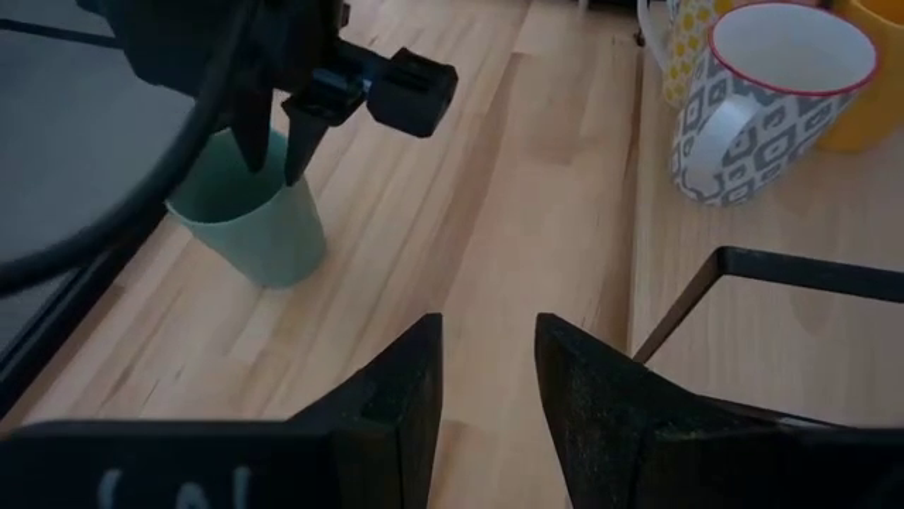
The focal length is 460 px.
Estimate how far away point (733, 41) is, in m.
0.265
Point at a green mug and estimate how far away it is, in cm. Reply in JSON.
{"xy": [215, 198], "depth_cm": 33.3}
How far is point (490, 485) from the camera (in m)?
0.280
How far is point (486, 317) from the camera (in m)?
0.339
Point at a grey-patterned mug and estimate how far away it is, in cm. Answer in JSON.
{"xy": [786, 64], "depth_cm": 26.0}
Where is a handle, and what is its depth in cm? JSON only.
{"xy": [739, 108], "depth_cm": 24.0}
